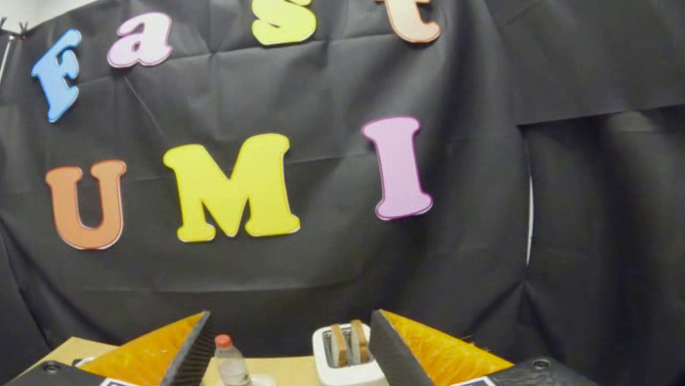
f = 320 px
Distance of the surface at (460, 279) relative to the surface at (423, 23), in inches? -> 35.8 inches.
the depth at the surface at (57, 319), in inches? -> 26.0 inches.
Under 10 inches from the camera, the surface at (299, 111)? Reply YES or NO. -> NO.
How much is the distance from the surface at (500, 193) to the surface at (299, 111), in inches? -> 25.2 inches.
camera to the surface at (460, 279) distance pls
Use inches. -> 34.0 inches.
